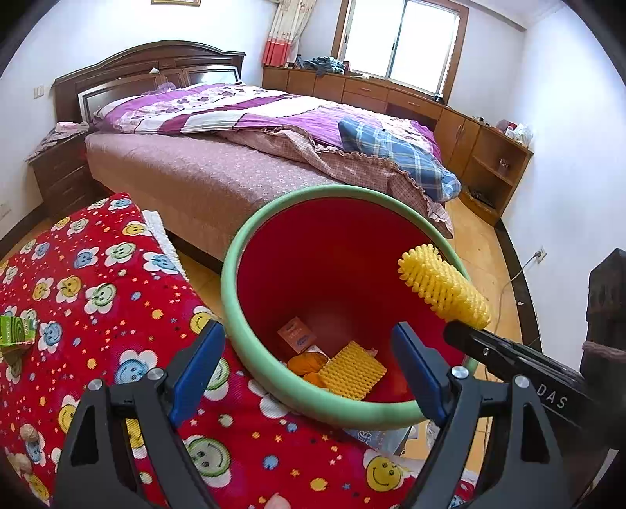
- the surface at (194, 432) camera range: 0.102 m
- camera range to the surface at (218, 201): 0.596 m
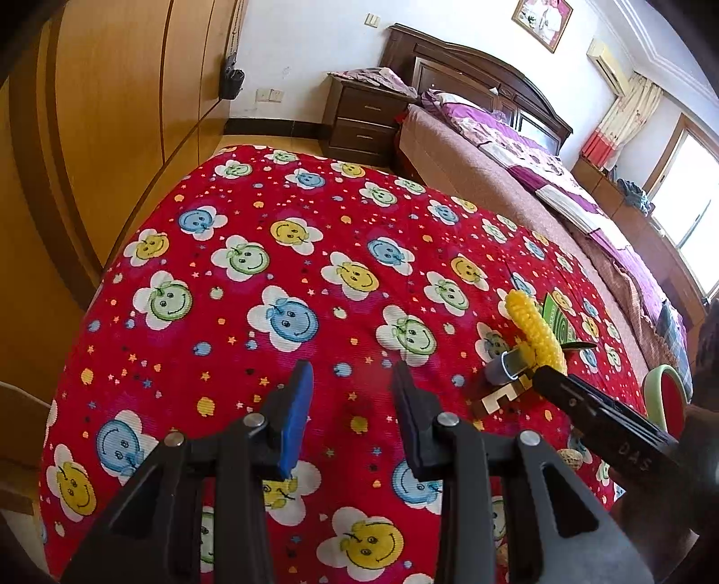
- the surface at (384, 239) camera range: 0.220 m
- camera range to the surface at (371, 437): 0.121 m
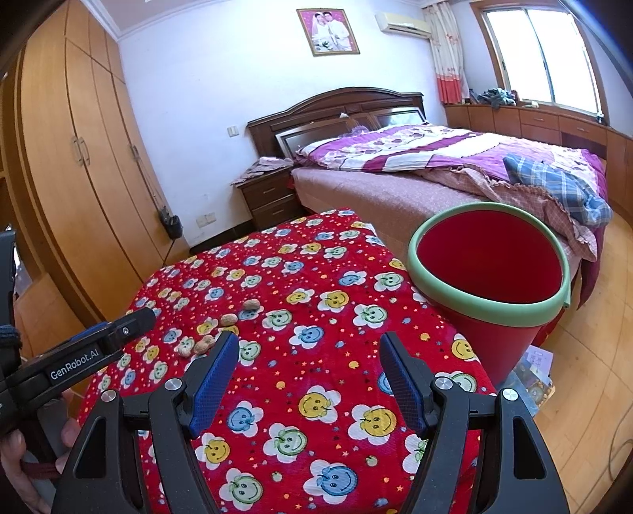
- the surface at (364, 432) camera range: 0.157 m
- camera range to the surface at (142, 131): 1.462 m
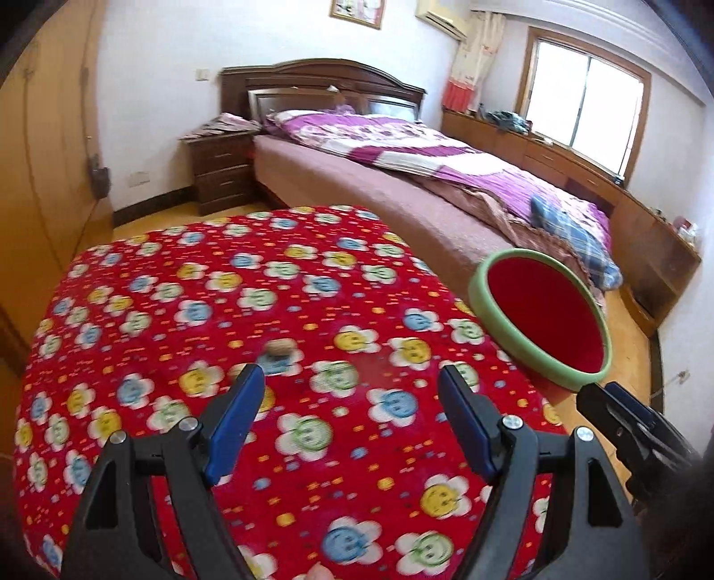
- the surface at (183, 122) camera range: 1.306 m
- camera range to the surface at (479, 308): 0.290 m
